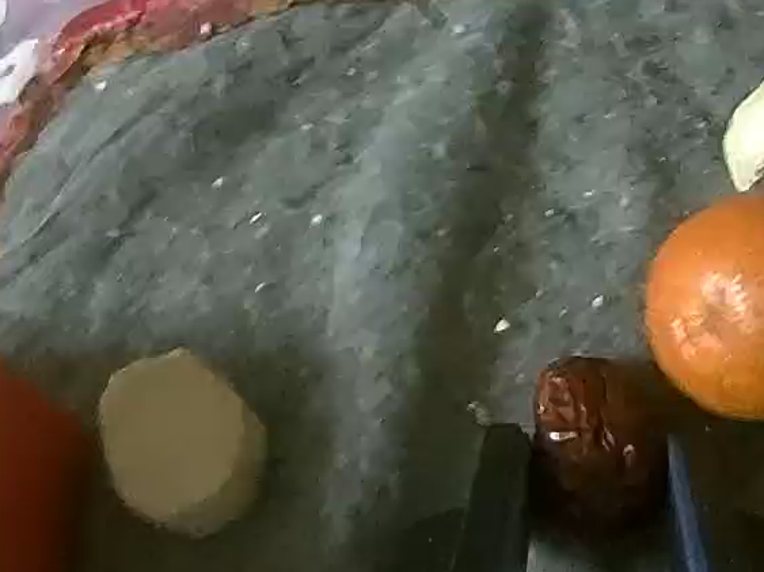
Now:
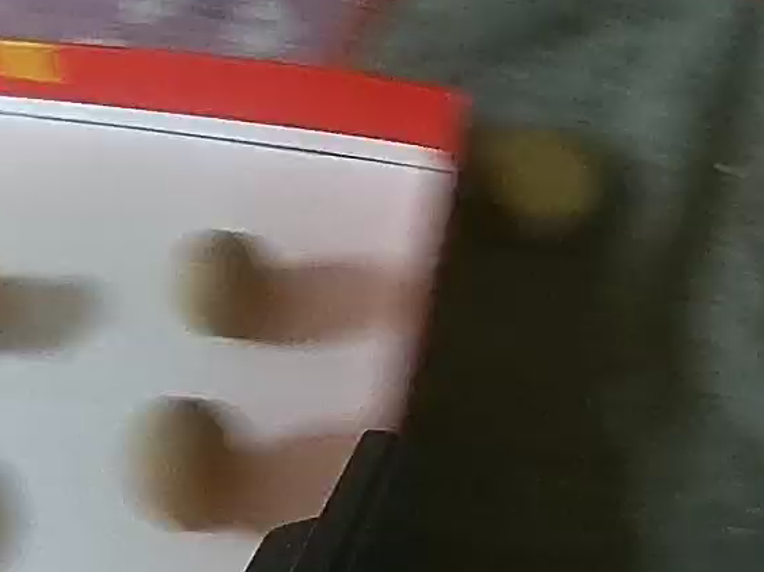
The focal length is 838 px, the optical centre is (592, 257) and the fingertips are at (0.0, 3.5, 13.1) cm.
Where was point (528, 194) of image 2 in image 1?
[143, 475]
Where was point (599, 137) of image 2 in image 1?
[271, 324]
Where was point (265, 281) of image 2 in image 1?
out of view
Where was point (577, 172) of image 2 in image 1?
[215, 417]
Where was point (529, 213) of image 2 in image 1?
[155, 501]
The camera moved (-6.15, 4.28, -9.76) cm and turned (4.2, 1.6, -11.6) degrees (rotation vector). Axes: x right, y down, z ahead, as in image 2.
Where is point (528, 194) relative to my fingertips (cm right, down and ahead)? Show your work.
Same point in image 1: (143, 475)
Lens distortion: too large to triangulate
Depth by eye ≈ 20.6 cm
Right of the camera = (x - centre x) × depth / focal length = (528 - 592) × 20.6 / 838 = -1.6 cm
Down from the camera = (y - centre y) × depth / focal length = (194 - 257) × 20.6 / 838 = -1.5 cm
From the fingertips = (right, down, depth) - fingertips = (-1.6, -1.5, 20.6) - (0.0, 3.5, 13.1) = (-1.6, -5.0, 7.5) cm
Between the fingers? no
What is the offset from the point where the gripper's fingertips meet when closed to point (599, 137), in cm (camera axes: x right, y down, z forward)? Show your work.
Same point in image 1: (271, 324)
Lens distortion: large, but it mostly cancels out here
Without the rotation = (271, 324) rotated by (-4.2, -1.6, 11.6) degrees = (229, 317)
Parallax in x = 229 - 599 = -370 px
Pixels from centre = 229 - 592 = -363 px
Depth = (focal length × move right - pixels from centre × move ahead) / parallax = (838 × (-6.15) - (-363) × (-9.76)) / (-370) = (-5153.7 - 3542.88) / (-370) = -8696.58 / (-370) = 23.5 cm
Right of the camera = (x - centre x) × depth / focal length = (599 - 592) × 23.5 / 838 = 0.2 cm
Down from the camera = (y - centre y) × depth / focal length = (137 - 257) × 23.5 / 838 = -3.4 cm
From the fingertips = (right, down, depth) - fingertips = (0.2, -3.4, 23.5) - (0.0, 3.5, 13.1) = (0.2, -6.9, 10.4) cm
Between the fingers? no
